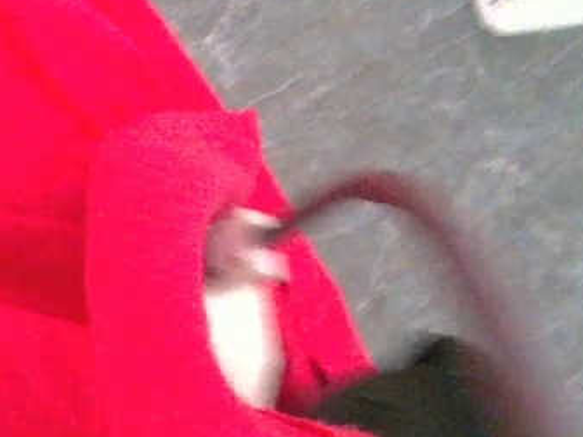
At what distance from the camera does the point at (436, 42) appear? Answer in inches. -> Close to 17.1 in.
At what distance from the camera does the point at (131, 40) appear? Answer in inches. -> Close to 12.1 in.
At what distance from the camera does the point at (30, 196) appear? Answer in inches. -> Close to 10.8 in.
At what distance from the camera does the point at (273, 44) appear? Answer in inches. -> Close to 14.5 in.
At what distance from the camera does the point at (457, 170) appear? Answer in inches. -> Close to 17.0 in.
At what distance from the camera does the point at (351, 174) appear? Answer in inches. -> Close to 15.2 in.
